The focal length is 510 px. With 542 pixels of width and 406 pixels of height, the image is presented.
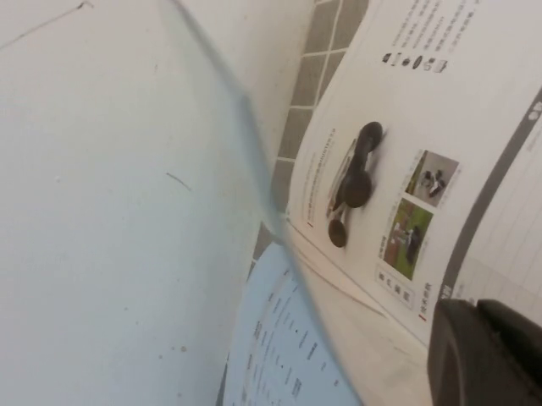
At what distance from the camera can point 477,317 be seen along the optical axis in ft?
0.328

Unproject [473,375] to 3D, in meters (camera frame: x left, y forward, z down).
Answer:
(-0.032, 0.080, 0.026)

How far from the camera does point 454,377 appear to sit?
0.312 ft

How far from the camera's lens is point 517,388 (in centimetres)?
7.6

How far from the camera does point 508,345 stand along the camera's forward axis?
9.0 centimetres

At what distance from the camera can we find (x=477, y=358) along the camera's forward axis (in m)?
0.085

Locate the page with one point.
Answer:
(127,211)

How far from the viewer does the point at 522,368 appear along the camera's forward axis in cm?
8.4

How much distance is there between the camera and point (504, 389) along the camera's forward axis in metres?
0.076

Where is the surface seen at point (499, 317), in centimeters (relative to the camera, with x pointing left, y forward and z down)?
(-4.5, 10.0, 2.1)

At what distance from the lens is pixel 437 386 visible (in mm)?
107

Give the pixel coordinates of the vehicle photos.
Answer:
(416,220)
